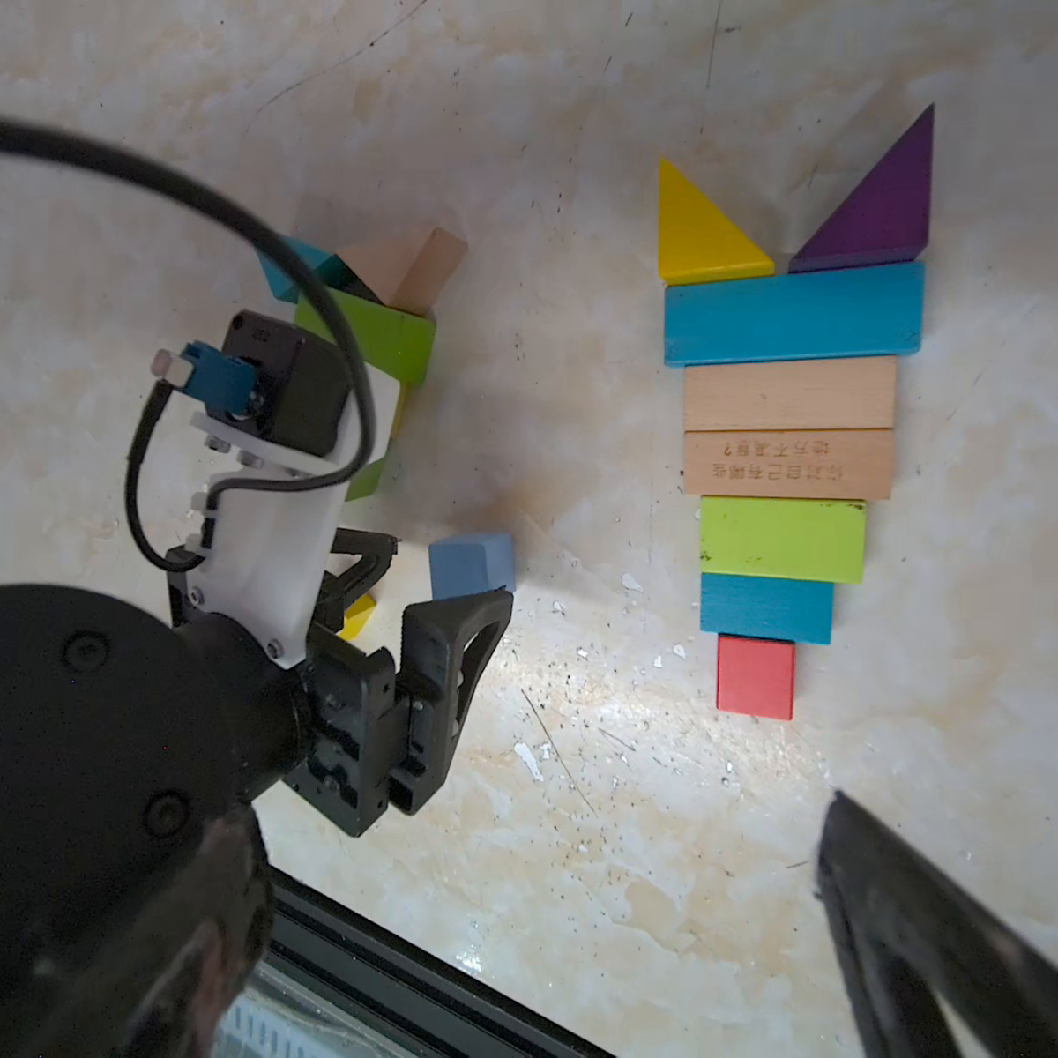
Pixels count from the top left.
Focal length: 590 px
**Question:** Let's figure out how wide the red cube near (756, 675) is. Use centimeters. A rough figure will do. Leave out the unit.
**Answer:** 3

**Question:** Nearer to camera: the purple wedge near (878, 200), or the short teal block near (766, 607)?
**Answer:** purple wedge

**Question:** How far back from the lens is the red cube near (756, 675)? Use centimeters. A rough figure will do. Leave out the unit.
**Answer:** 25

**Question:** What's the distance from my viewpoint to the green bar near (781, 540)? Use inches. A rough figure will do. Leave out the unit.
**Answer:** 9

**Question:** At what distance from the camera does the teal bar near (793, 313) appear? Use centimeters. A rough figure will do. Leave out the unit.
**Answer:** 22

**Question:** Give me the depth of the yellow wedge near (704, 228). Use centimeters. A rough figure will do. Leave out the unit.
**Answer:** 22

